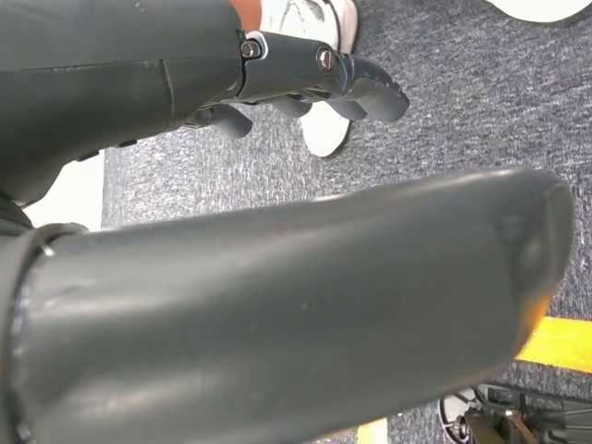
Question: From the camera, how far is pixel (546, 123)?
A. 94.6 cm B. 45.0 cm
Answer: B

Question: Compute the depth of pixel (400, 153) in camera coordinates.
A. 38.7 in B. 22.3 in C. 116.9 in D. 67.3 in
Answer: B

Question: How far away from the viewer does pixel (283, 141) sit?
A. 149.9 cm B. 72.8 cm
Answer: B

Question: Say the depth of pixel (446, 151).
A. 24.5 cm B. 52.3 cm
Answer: B

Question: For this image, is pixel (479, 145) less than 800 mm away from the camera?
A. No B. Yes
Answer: B

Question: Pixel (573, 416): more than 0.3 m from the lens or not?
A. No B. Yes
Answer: B

